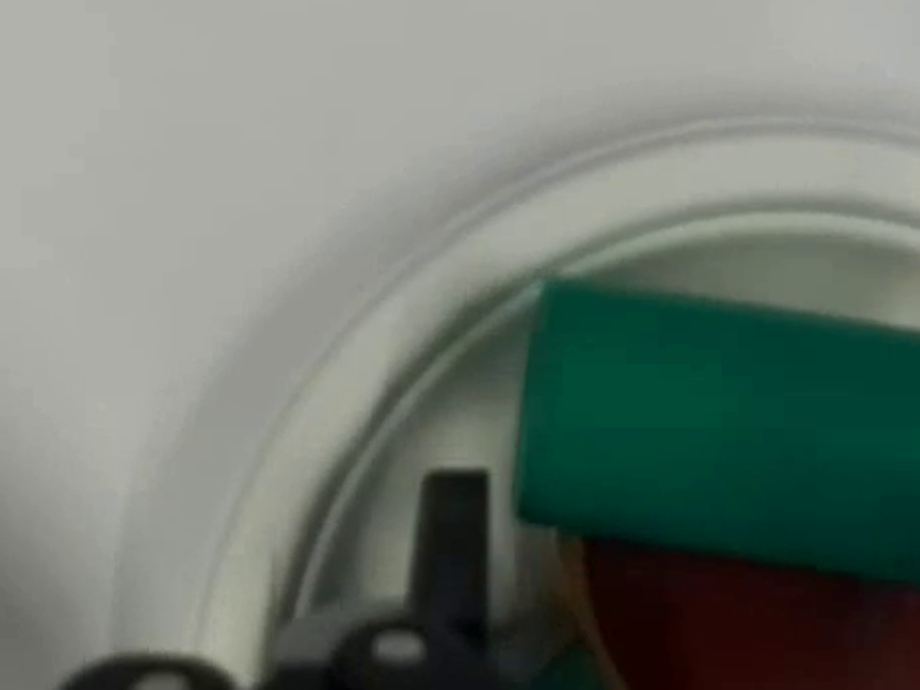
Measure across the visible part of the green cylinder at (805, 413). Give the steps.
Real size ≈ 2.9 cm
Opposite edges: (782, 563), (820, 317)
Size in pixels = √((820 − 782)² + (563 − 317)²) = 249 px
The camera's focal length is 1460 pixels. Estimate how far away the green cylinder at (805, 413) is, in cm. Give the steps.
Depth = focal length × real size ÷ size in pixels = 1460 × 2.9 ÷ 249 = 17.0 cm
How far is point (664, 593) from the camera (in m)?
0.17
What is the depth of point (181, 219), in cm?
18.8
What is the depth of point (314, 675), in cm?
12.2
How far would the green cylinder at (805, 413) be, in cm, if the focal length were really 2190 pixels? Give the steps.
Depth = focal length × real size ÷ size in pixels = 2190 × 2.9 ÷ 249 = 25.5 cm
